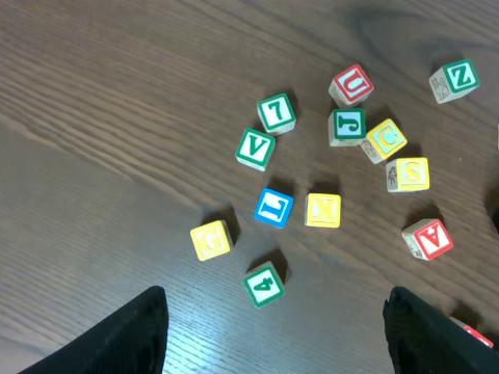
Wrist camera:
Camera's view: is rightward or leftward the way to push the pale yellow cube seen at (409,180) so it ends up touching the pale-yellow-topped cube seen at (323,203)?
Leftward

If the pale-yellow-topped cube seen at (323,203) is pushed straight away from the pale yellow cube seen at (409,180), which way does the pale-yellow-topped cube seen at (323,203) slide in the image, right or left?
Left

